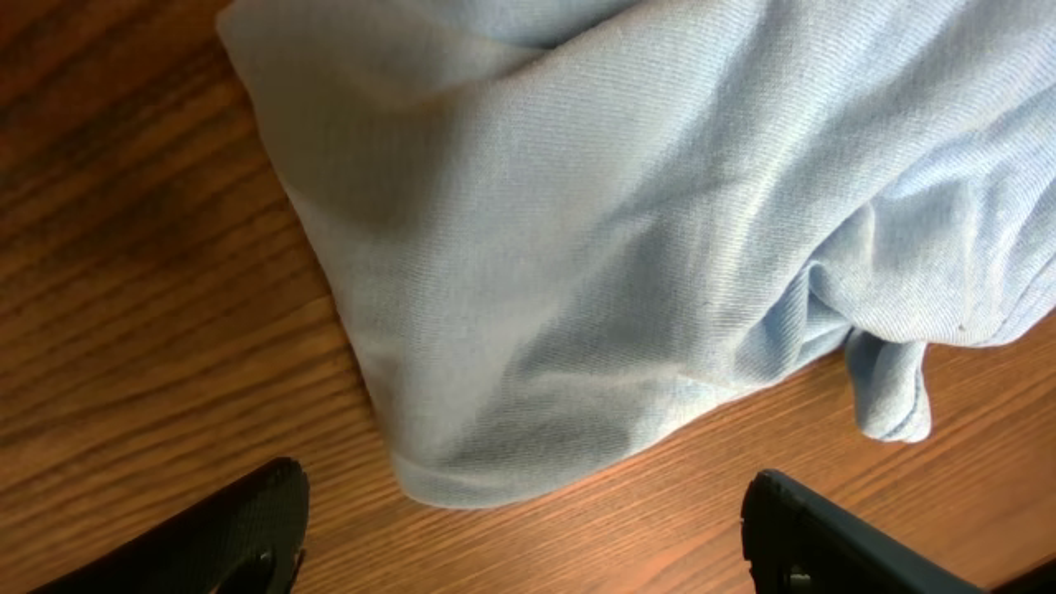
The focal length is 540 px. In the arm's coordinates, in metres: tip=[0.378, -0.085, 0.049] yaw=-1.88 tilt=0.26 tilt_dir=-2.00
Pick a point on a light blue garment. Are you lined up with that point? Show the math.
Light blue garment: pixel (647, 197)
Where the gripper would land: (492, 390)
Offset right in the image ≈ 0.031 m
Offset up in the image ≈ 0.044 m
Image right, in the arm's axes = (cos(yaw), sin(yaw)) = (cos(-1.88), sin(-1.88)) = (-0.304, -0.953)
Image up, in the arm's axes = (-sin(yaw), cos(yaw)) = (0.953, -0.304)
Move = offset right × image right + offset up × image up = 0.031 × (-0.304, -0.953) + 0.044 × (0.953, -0.304) = (0.033, -0.043) m
New position = tip + move = (0.378, -0.085) + (0.033, -0.043) = (0.411, -0.128) m
Distance to move = √(0.033² + (-0.043)²) = 0.054 m
Lined up (within 0.02 m)? 0.054 ≥ 0.02, so no
